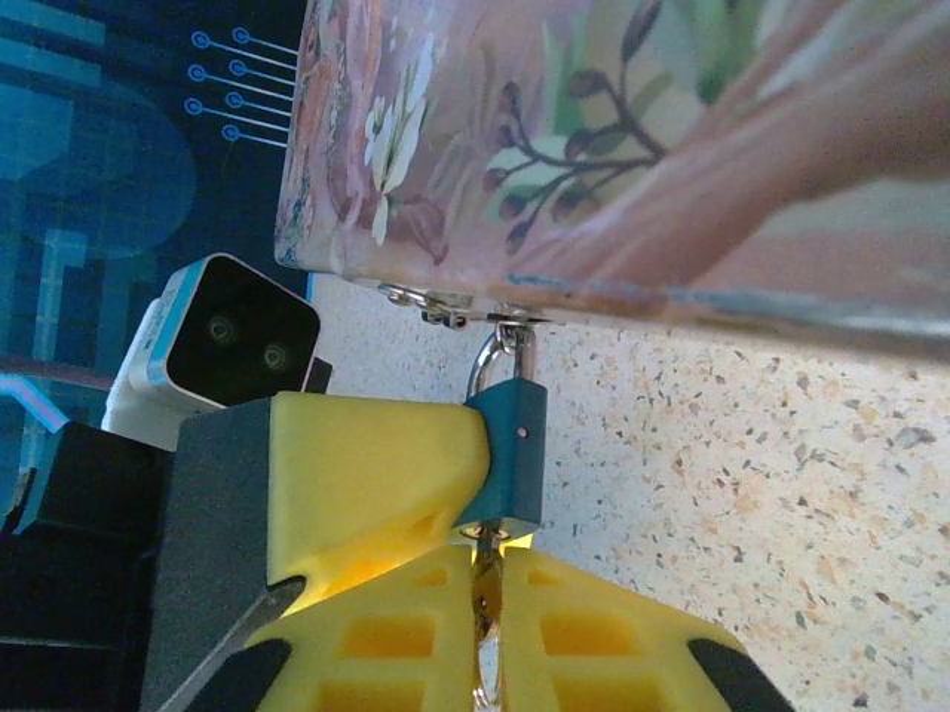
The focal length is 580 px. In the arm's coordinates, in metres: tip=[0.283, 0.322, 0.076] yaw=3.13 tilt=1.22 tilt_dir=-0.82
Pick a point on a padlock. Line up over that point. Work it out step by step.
Padlock: at (512, 407)
Spot straight below the gripper: (485, 577)
Error right in the image ~ 0.007 m
Error up in the image ~ 0.027 m
Image right, in the arm's axes = (cos(yaw), sin(yaw)) = (cos(3.13), sin(3.13)) = (-1.000, 0.012)
Image up, in the arm's axes = (-sin(yaw), cos(yaw)) = (-0.012, -1.000)
Move = error right * image right + error up * image up = 0.007 * (-1.000, 0.012) + 0.027 * (-0.012, -1.000) = (-0.007, -0.027) m
Target = tip + move = (0.283, 0.322) + (-0.007, -0.027) = (0.276, 0.295) m
Distance to move = sqrt((-0.007)**2 + (-0.027)**2) = 0.028 m
Lined up before moving (within 0.02 m)? 0.028 >= 0.02, so no
